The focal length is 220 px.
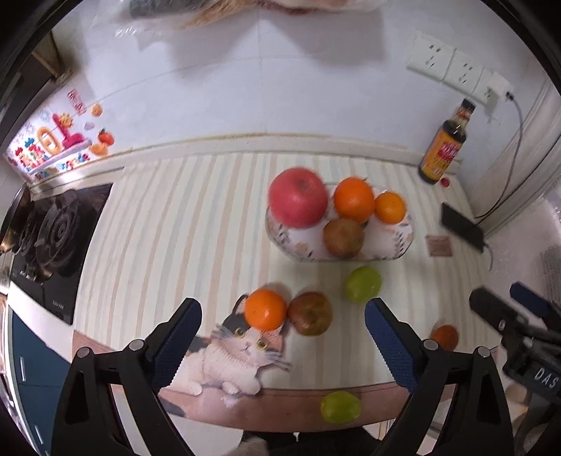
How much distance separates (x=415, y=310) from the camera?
1.031ft

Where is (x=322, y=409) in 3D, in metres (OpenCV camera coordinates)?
(0.058, 0.244, 0.229)

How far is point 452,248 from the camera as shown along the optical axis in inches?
14.32

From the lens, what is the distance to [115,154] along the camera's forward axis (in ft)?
1.484

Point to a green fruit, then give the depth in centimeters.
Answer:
[340,406], 21.9 centimeters

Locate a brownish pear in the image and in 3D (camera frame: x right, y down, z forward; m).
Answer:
[343, 237], at (0.091, -0.001, 0.306)

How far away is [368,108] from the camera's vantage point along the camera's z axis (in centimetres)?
35.6

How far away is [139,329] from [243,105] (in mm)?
480

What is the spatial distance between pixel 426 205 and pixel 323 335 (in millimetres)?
370

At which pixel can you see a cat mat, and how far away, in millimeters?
[235,354], 295 millimeters

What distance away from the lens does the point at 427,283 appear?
1.095 ft

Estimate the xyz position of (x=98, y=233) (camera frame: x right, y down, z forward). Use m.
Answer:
(-0.455, -0.014, 0.389)

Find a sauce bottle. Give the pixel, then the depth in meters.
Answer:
[444, 147], 0.335 meters

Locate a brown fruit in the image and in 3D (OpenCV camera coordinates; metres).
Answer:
(310,313), at (0.039, 0.099, 0.270)

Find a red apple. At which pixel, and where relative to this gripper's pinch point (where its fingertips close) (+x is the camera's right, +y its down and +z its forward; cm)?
(298, 202), offset (2.5, -8.8, 18.0)

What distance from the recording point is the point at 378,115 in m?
0.368

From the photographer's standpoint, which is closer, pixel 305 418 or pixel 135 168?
pixel 305 418

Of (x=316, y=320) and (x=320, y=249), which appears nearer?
(x=316, y=320)

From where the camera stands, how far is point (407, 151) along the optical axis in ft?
1.418

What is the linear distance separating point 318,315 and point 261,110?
39.4 cm

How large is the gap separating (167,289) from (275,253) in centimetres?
20.9

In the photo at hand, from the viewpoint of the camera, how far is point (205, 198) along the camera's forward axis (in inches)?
16.65

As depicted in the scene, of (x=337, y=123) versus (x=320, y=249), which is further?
(x=337, y=123)
